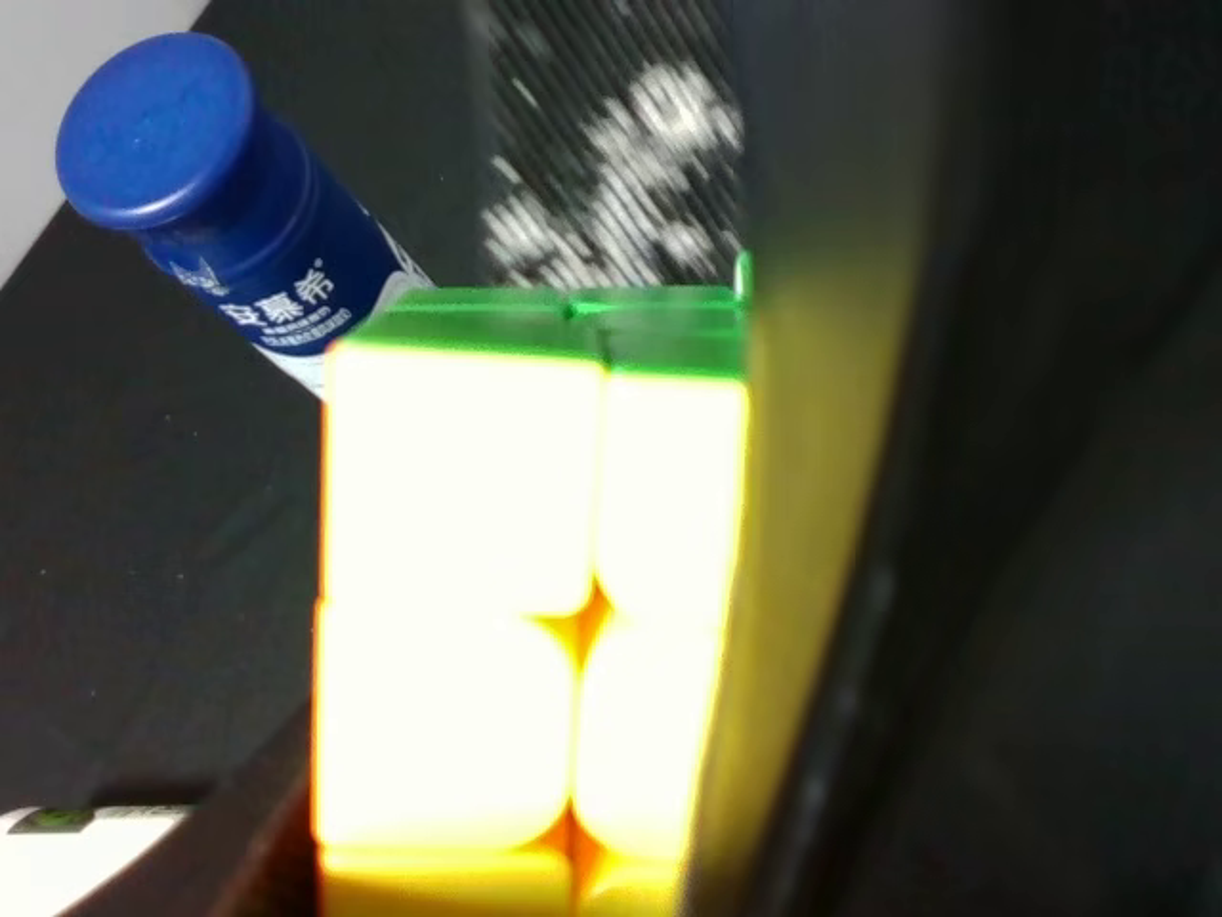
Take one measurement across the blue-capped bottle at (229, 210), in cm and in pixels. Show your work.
Real size ≈ 4.4 cm
Opposite edges: (170, 272), (300, 137)
Apparent size = sqrt((300 - 170)^2 + (272 - 137)^2) = 187 px
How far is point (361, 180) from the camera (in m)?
0.47
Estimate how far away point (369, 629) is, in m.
0.08
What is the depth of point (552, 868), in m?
0.09
